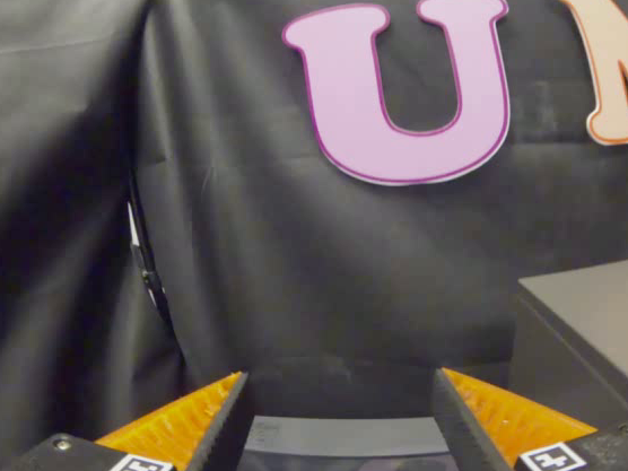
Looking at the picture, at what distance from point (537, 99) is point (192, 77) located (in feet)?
1.592

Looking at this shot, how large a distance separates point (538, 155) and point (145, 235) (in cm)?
56.6

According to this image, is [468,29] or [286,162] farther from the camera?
[286,162]

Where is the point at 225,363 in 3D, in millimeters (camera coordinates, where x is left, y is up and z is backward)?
(143, -230, -543)

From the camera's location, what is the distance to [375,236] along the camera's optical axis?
1.620 ft

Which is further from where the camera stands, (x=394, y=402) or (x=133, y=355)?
(x=394, y=402)

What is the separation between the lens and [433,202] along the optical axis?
0.464 metres

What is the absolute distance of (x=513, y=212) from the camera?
43.6 centimetres

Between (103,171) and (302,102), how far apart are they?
0.298 meters

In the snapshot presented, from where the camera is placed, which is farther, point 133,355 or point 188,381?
point 188,381

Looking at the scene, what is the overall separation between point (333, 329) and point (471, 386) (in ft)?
1.378

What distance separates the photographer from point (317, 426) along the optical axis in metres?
0.388

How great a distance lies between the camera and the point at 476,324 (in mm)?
480

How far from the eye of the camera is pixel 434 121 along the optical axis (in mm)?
435

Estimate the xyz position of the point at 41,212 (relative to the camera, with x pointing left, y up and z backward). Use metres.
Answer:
(0.333, 0.028, -0.359)

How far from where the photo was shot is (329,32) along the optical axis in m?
0.432

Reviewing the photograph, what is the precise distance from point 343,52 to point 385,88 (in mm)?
81

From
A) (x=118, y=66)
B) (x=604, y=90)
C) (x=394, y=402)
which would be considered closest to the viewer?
(x=604, y=90)

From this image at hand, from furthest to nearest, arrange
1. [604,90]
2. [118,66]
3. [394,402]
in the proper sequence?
1. [394,402]
2. [118,66]
3. [604,90]

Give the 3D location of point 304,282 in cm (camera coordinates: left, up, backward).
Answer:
(1.4, -7.8, -52.9)

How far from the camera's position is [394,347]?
0.515 m

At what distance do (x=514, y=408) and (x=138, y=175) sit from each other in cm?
54.1

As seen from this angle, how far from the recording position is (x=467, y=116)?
417 mm
